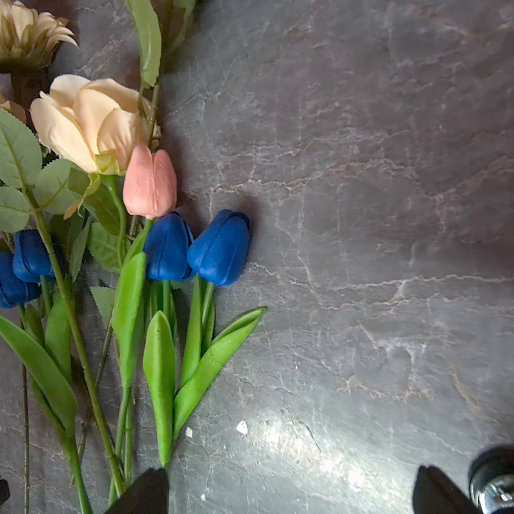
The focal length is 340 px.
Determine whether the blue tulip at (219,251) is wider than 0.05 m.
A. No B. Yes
A. No
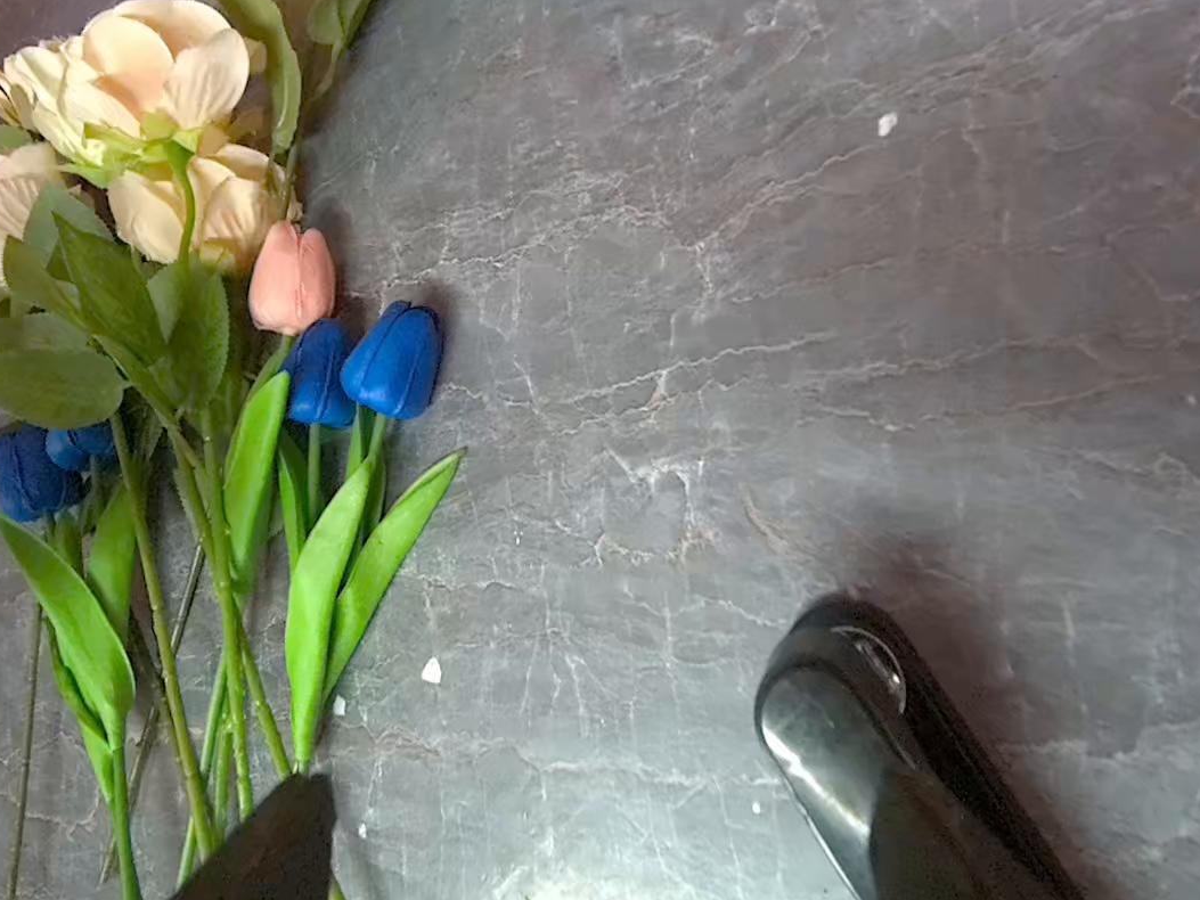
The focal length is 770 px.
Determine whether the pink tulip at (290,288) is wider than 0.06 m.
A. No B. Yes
A. No
